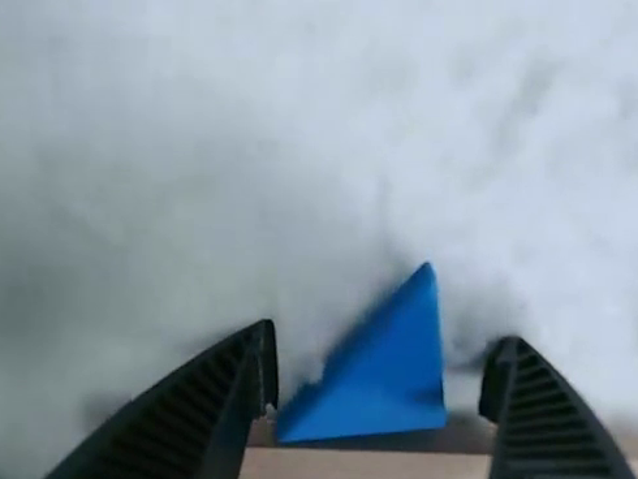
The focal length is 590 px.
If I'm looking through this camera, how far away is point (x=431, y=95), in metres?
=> 0.096
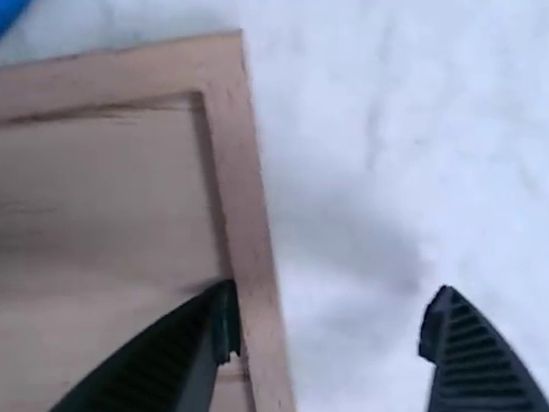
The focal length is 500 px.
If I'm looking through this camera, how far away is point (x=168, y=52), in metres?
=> 0.098
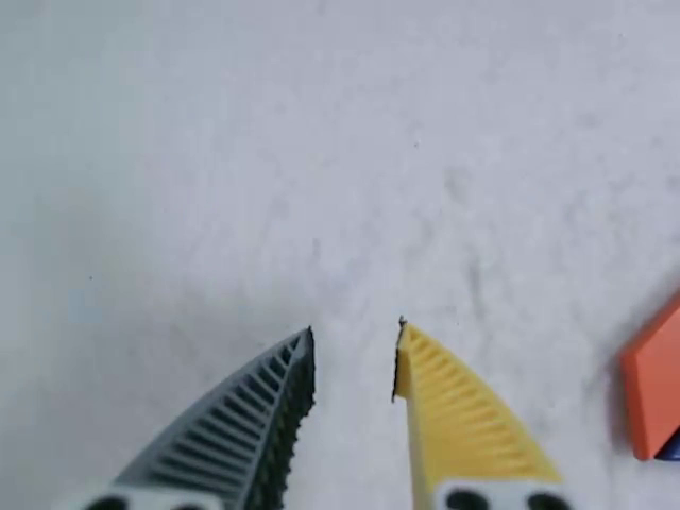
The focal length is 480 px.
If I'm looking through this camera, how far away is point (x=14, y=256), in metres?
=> 0.199
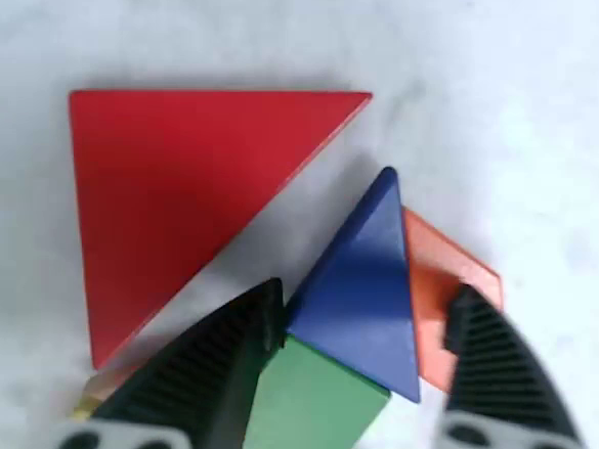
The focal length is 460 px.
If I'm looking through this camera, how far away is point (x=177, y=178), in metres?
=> 0.106
